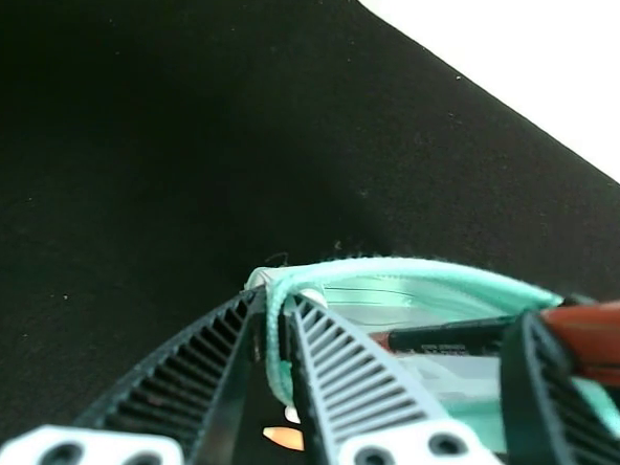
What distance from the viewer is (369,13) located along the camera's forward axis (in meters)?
0.299

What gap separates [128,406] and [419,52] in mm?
284

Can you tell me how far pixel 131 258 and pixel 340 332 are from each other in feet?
0.581

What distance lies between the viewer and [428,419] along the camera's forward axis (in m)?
0.086

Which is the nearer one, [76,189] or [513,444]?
[513,444]

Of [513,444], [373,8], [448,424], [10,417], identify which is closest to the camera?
[448,424]

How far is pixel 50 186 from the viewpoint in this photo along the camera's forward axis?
0.823 ft

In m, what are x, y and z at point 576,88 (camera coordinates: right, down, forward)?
(0.186, -0.101, 0.335)

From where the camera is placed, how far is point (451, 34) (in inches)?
12.32

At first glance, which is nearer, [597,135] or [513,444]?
[513,444]

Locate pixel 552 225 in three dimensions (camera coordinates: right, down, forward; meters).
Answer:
(0.164, -0.005, 0.327)

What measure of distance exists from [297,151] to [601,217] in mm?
221

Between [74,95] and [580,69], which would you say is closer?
[74,95]

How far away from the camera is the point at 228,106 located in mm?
276

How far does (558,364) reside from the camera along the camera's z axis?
0.366ft

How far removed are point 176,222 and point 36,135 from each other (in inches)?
3.34

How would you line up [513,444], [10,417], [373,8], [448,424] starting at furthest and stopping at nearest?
[373,8], [10,417], [513,444], [448,424]

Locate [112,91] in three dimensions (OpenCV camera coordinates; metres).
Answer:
(-0.108, -0.077, 0.260)

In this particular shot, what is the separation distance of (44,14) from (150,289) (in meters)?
0.158

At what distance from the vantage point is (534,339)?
117 mm

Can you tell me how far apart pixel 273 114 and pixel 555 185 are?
19.9cm

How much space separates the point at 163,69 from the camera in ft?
0.879

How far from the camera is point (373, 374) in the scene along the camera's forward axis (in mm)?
99
